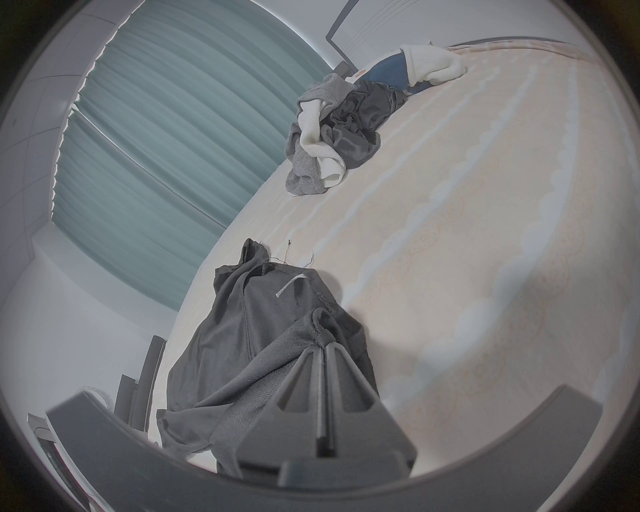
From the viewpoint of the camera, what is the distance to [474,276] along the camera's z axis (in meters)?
0.073

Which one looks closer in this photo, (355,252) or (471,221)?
(471,221)

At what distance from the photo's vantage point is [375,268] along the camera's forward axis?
0.125 meters

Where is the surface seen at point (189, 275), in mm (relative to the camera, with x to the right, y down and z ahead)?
(-1525, 232, 1733)

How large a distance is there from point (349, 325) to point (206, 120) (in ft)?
5.646

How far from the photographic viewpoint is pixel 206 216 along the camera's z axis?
144.2cm

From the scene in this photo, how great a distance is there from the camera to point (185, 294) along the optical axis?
1867mm

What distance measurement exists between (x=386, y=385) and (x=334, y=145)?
0.968 feet

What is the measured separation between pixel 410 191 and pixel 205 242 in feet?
6.255

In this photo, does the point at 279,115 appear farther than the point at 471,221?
Yes

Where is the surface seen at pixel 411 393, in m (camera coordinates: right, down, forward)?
(0.046, 0.068, 0.066)

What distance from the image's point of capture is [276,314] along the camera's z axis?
156 mm

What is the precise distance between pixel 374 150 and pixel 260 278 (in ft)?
0.773

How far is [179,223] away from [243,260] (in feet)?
5.491

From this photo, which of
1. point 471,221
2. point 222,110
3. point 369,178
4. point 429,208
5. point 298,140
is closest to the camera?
point 471,221

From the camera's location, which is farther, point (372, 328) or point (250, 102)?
point (250, 102)

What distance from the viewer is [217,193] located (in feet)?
4.480

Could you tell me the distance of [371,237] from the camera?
14.4 centimetres

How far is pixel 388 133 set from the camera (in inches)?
9.18

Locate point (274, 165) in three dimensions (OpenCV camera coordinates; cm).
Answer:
(-38.5, -78.2, 137.3)

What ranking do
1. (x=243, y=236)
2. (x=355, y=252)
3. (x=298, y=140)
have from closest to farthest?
(x=355, y=252) < (x=298, y=140) < (x=243, y=236)

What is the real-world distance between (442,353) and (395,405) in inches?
1.38

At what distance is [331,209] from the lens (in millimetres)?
221
